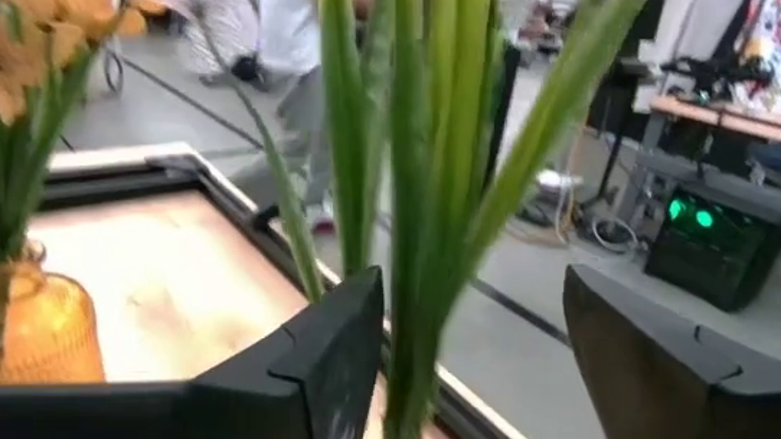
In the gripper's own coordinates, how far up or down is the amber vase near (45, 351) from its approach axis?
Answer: 9.6 centimetres down
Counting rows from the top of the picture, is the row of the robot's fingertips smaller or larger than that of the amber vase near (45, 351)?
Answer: Smaller
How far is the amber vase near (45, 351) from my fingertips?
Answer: Approximately 24.8 centimetres
